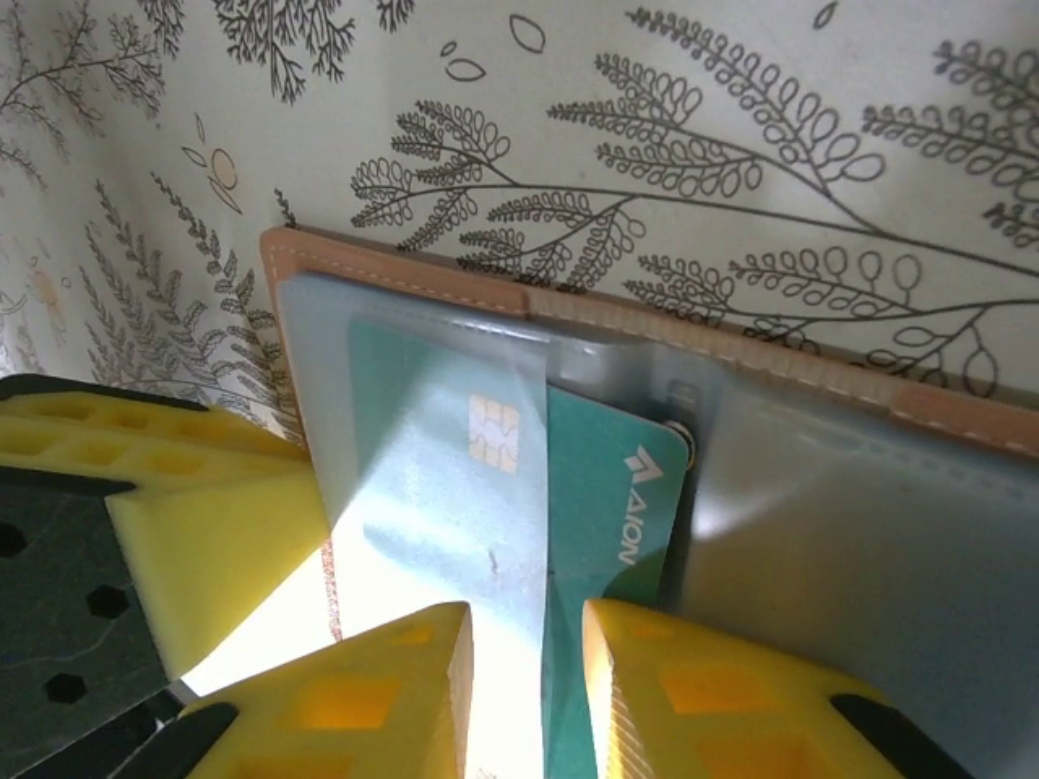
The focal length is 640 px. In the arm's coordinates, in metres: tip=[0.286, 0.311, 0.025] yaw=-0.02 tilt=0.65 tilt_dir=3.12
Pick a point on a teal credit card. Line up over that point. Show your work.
Teal credit card: pixel (609, 489)
Going straight down, the gripper lands at: (554, 607)
Error right in the picture: about 0.009 m
Error up in the picture: about 0.024 m
Picture right, in the arm's axes = (cos(yaw), sin(yaw)) = (cos(-0.02), sin(-0.02)) = (1.000, -0.020)
Picture up, in the arm's axes = (-sin(yaw), cos(yaw)) = (0.020, 1.000)
Move = error right * picture right + error up * picture up = 0.009 * (1.000, -0.020) + 0.024 * (0.020, 1.000) = (0.009, 0.024) m
Goal = tip + move = (0.286, 0.311) + (0.009, 0.024) = (0.295, 0.335) m
Distance to move = sqrt(0.009^2 + 0.024^2) = 0.026 m
Lined up to begin with (within 0.02 m)? 0.026 >= 0.02, so no
